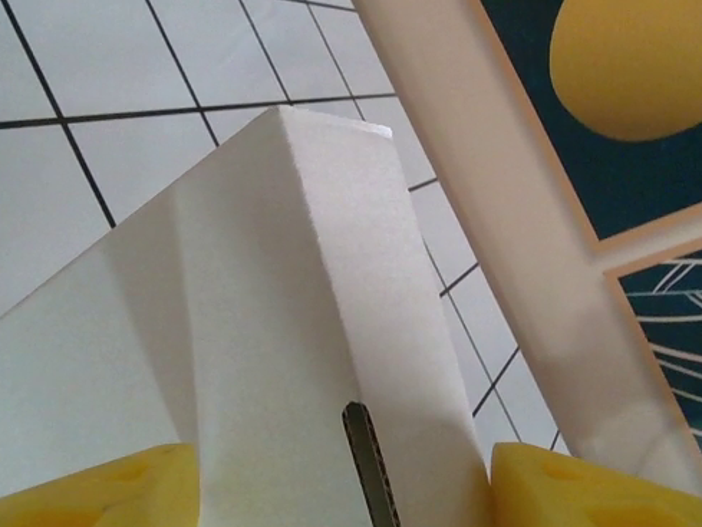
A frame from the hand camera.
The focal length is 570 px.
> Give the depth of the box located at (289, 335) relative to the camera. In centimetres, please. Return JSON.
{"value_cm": 8.6}
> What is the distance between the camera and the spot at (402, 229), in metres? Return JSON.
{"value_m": 0.096}
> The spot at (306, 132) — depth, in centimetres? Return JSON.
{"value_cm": 8.8}
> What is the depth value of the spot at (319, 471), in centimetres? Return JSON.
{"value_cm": 8.2}
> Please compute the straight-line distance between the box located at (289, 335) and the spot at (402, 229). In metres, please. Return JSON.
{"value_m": 0.027}
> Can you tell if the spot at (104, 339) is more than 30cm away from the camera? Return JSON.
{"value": false}
